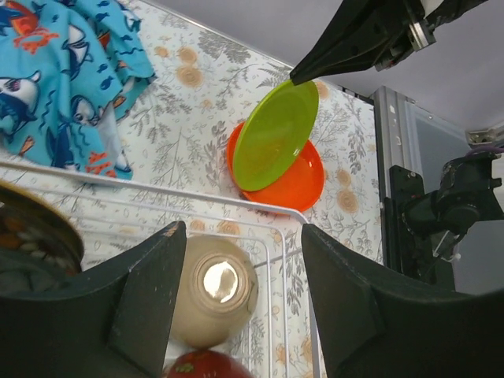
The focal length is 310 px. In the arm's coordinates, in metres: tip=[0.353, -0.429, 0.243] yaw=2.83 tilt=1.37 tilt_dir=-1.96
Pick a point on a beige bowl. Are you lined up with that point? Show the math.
Beige bowl: pixel (216, 303)
Going straight down, the gripper lands at: (185, 282)
Gap right in the image ~ 0.028 m
Gap up in the image ~ -0.016 m
Image right, in the arm's axes = (cos(yaw), sin(yaw)) = (cos(2.83), sin(2.83)) = (-0.952, 0.307)
Image up, in the arm's axes = (-sin(yaw), cos(yaw)) = (-0.307, -0.952)
Move = gap right * image right + gap up * image up = 0.028 * (-0.952, 0.307) + (-0.016) * (-0.307, -0.952) = (-0.022, 0.024) m
New position = tip + move = (0.353, -0.429) + (-0.022, 0.024) = (0.331, -0.405) m
Length of the move = sqrt((-0.022)**2 + 0.024**2) = 0.033 m
Lined up (within 0.02 m)? 0.033 >= 0.02, so no
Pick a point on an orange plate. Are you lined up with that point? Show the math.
Orange plate: pixel (298, 189)
Going straight down, the gripper lands at: (185, 282)
Gap right in the image ~ 0.161 m
Gap up in the image ~ 0.156 m
Image right, in the arm's axes = (cos(yaw), sin(yaw)) = (cos(2.83), sin(2.83)) = (-0.952, 0.307)
Image up, in the arm's axes = (-sin(yaw), cos(yaw)) = (-0.307, -0.952)
Move = gap right * image right + gap up * image up = 0.161 * (-0.952, 0.307) + 0.156 * (-0.307, -0.952) = (-0.201, -0.099) m
New position = tip + move = (0.353, -0.429) + (-0.201, -0.099) = (0.152, -0.528) m
Length of the move = sqrt((-0.201)**2 + (-0.099)**2) = 0.224 m
Lined up (within 0.02 m)? 0.224 >= 0.02, so no
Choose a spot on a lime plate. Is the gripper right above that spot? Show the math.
Lime plate: pixel (277, 129)
Going straight down, the gripper lands at: (185, 282)
Gap right in the image ~ 0.097 m
Gap up in the image ~ 0.193 m
Image right, in the arm's axes = (cos(yaw), sin(yaw)) = (cos(2.83), sin(2.83)) = (-0.952, 0.307)
Image up, in the arm's axes = (-sin(yaw), cos(yaw)) = (-0.307, -0.952)
Move = gap right * image right + gap up * image up = 0.097 * (-0.952, 0.307) + 0.193 * (-0.307, -0.952) = (-0.152, -0.154) m
New position = tip + move = (0.353, -0.429) + (-0.152, -0.154) = (0.201, -0.583) m
Length of the move = sqrt((-0.152)**2 + (-0.154)**2) = 0.216 m
Lined up (within 0.02 m)? 0.216 >= 0.02, so no
